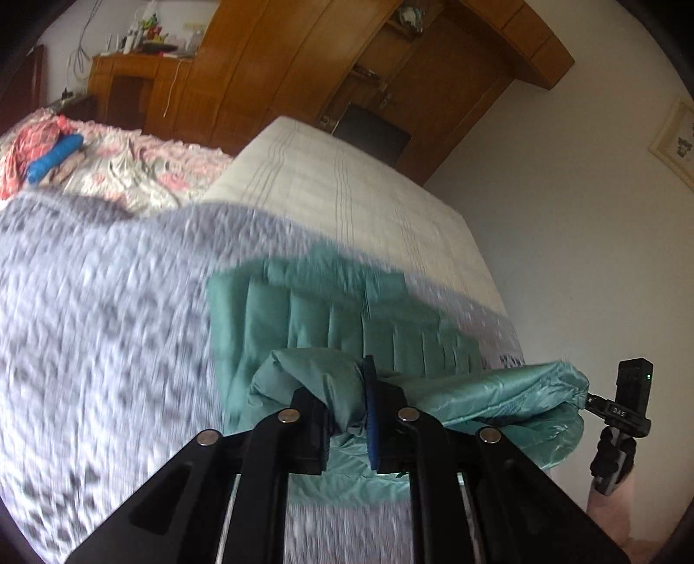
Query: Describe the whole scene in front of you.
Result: A green quilted jacket lies on a grey patterned cover in a bedroom, with black gripper jaws in the foreground and a gloved hand holding another black device by the end of a sleeve. Behind it are a cream striped cover, a floral-patterned bed and large brown wooden cabinets. A framed picture hangs on the pale wall to the right.
Query: Is point [200, 330] more in the foreground than point [349, 365]? Reply YES or NO.
Result: NO.
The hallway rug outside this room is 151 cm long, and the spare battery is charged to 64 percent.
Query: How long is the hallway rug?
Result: 151 cm
Query: Tell me if point [259, 268] is nearer to the camera than 81 centimetres. Reply YES or NO.
Result: YES.
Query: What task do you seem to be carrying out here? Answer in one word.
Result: Folding
Query: Tell me the distance between the camera and the teal quilted puffer jacket near [347, 317]. I need it in centimetres. Number only.
Result: 37.0
